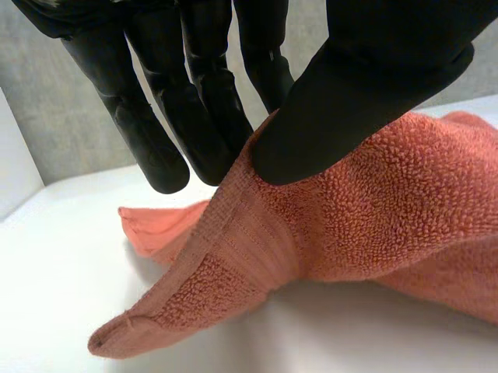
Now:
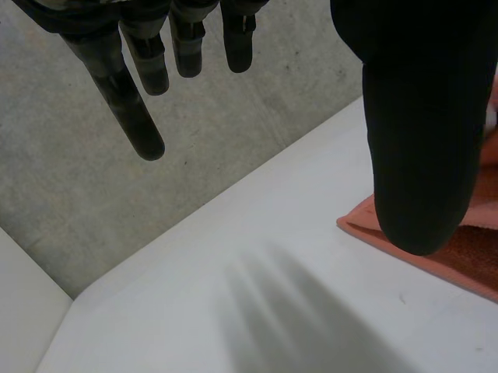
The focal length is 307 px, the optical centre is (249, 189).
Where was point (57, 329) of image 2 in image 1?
[22, 204]
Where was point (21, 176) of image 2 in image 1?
[39, 50]
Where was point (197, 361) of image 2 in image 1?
[140, 273]
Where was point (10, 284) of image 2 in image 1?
out of view
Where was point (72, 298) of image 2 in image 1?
[44, 184]
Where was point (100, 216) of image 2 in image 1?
[100, 120]
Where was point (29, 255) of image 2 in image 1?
[19, 127]
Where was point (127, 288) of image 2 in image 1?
[99, 194]
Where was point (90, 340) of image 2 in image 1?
[50, 224]
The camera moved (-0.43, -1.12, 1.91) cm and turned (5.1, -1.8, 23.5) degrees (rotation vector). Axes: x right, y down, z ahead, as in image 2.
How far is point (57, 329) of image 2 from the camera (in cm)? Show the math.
Match in image 1: (22, 204)
Lens distortion: small
Without the rotation = (22, 204) rotated by (-5.1, 1.8, -23.5) degrees = (62, 318)
Parallax in y = 318 − 329 = -11 px
Pixels from centre = 318 − 189 = 129 px
Depth = (focal length × move down − pixels from centre × move ahead) ÷ parallax = (307 × (-1.12) − 129 × 1.91) ÷ (-11) = (-343.84 − 246.39) ÷ (-11) = -590.23 ÷ (-11) = 53.7 cm
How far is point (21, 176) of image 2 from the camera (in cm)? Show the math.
Match in image 1: (39, 50)
Lens distortion: small
Without the rotation = (39, 50) rotated by (-5.1, 1.8, -23.5) degrees = (27, 171)
Parallax in x = 27 − 21 = 6 px, too small to triangulate
Depth by eye ≈ 58.7 cm
